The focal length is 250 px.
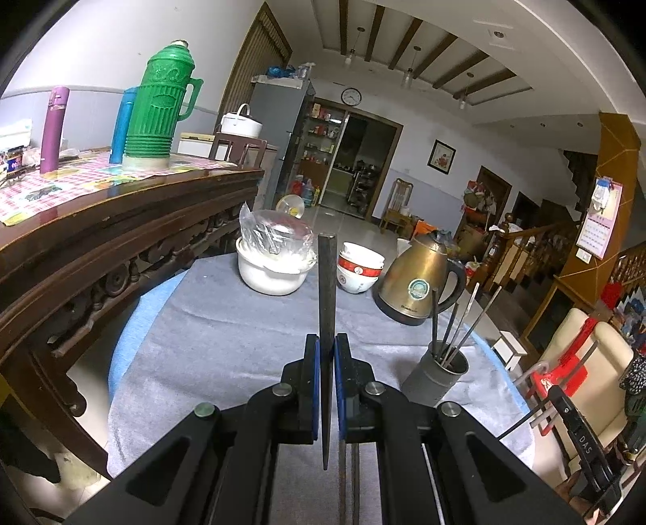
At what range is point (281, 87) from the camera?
2.21 meters

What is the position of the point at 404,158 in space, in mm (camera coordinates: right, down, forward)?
(1569, -2247, 4159)

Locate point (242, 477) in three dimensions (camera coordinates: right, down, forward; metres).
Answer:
(-0.019, 0.047, 0.042)

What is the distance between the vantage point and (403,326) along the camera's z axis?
0.58m

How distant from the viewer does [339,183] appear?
4807mm

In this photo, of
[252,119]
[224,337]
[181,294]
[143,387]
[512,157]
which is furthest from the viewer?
[512,157]

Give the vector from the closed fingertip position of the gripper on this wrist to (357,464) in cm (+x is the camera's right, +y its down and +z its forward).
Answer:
(4.5, 20.5, 11.9)

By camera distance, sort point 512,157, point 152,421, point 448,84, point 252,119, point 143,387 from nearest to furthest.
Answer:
point 152,421, point 143,387, point 252,119, point 448,84, point 512,157

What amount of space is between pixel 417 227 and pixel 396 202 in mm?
655

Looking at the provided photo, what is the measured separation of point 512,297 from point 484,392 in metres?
2.97

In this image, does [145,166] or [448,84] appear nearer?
[145,166]

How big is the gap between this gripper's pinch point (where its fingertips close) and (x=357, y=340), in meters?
0.37

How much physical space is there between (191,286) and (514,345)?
2.24 m

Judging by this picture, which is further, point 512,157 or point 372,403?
point 512,157

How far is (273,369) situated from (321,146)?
4710 mm

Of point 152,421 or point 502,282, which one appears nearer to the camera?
point 152,421

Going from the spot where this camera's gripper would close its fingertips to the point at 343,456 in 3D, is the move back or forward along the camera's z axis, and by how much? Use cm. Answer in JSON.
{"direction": "forward", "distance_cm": 12.7}

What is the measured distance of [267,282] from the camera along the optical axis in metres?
0.50

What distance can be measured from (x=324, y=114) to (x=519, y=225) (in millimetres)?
3824

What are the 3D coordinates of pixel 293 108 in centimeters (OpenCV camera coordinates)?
(-32.3, -190.9, 233.8)

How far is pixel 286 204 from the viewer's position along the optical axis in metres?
2.57

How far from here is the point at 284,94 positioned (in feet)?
7.40

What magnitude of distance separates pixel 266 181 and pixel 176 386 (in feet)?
8.27

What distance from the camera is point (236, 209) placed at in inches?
31.69

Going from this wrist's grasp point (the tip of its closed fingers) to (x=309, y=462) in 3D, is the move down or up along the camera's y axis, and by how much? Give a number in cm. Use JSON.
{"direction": "down", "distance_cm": 19.0}

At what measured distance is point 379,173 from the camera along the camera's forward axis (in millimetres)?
4422

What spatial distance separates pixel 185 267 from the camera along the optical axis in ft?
1.80
